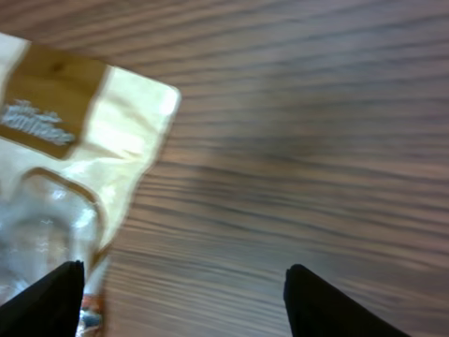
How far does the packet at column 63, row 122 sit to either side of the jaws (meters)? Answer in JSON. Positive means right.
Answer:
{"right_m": -0.08}
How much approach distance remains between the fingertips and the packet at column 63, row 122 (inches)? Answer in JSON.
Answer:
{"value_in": 4}
